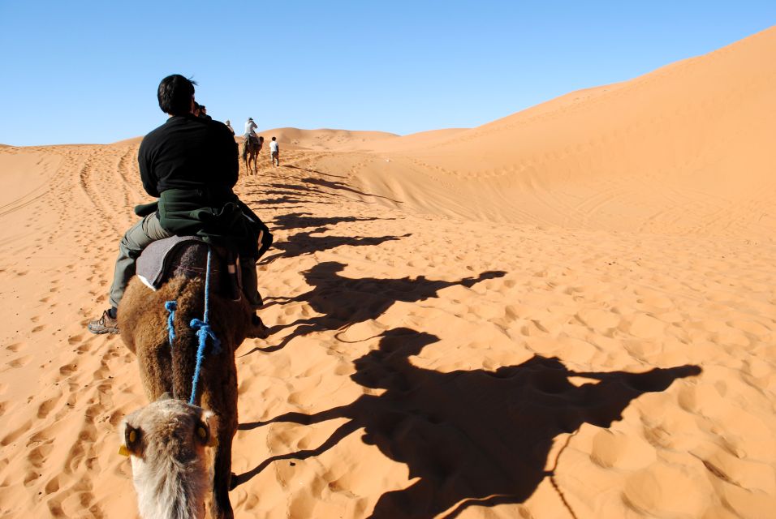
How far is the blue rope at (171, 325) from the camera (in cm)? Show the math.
Edges: (171, 300), (171, 345)
True size ≈ 22.7 cm
Size in the image = 345 − 300 = 45 px
Focal length ≈ 460 px
Distance = focal length × true size / size in the image = 460 × 22.7 / 45 = 232.0 cm
